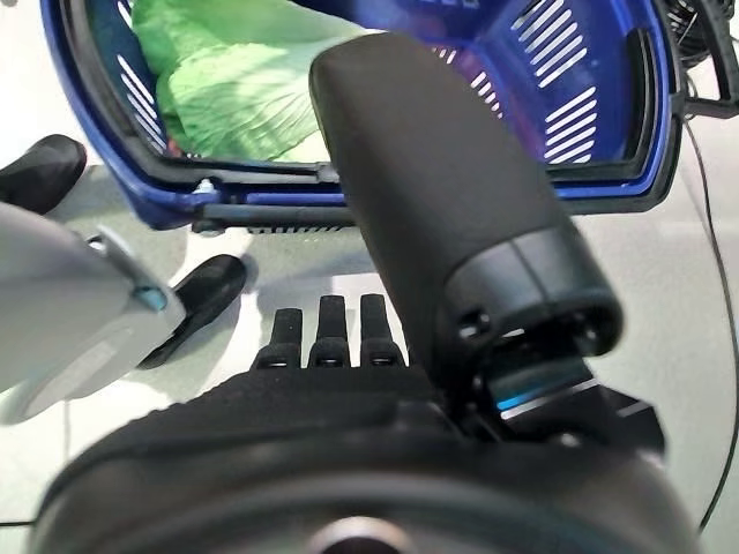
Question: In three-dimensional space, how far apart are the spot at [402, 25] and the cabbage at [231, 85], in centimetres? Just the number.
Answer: 23.1

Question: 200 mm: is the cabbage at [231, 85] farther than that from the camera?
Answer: yes

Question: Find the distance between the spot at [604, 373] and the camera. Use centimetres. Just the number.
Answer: 62.0

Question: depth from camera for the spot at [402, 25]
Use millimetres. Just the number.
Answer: 410

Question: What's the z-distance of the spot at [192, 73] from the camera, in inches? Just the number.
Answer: 11.3

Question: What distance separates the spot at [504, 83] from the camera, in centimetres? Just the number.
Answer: 43.7

